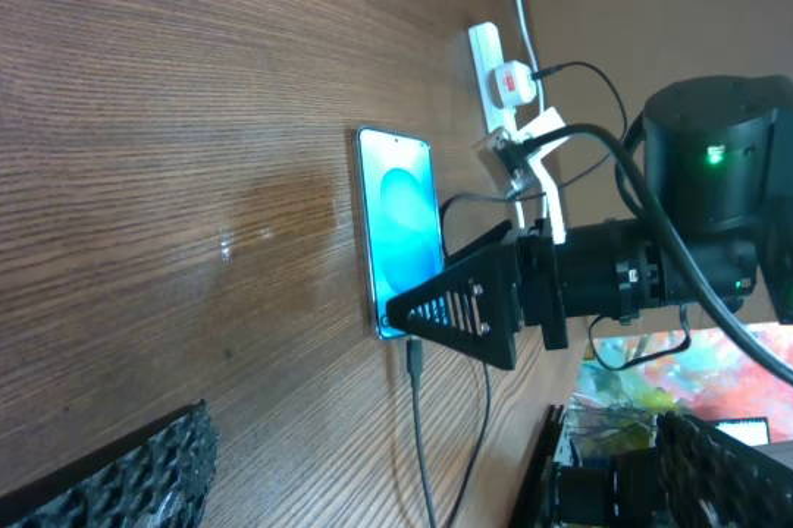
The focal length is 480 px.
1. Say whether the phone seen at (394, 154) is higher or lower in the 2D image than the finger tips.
higher
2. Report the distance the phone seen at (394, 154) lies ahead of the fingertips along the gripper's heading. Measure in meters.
0.294
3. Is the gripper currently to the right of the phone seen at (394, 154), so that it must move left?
yep
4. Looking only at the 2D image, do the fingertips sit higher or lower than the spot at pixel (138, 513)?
higher
